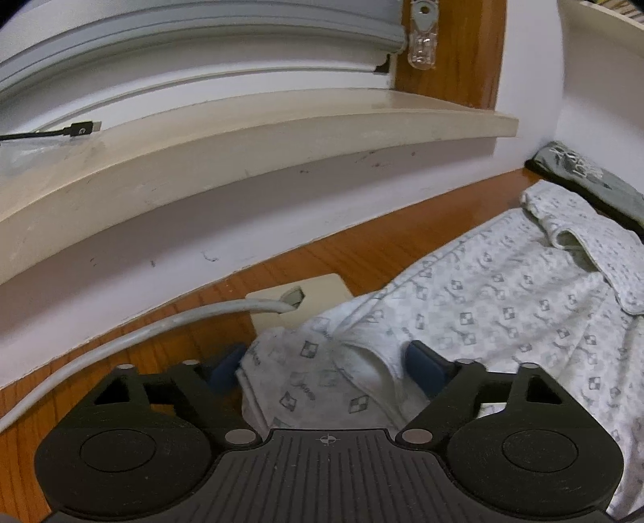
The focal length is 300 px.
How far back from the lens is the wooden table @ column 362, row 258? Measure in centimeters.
23.7cm
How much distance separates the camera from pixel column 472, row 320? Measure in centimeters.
17.4cm
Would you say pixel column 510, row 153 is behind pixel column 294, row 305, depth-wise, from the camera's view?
Yes
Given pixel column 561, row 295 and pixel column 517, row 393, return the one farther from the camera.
Pixel column 561, row 295
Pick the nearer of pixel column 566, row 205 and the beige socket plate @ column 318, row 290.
The beige socket plate @ column 318, row 290
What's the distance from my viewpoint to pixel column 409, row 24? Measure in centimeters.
24.6cm
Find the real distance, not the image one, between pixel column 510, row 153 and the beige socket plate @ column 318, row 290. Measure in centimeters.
47.0cm
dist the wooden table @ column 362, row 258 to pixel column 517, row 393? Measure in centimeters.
17.6cm
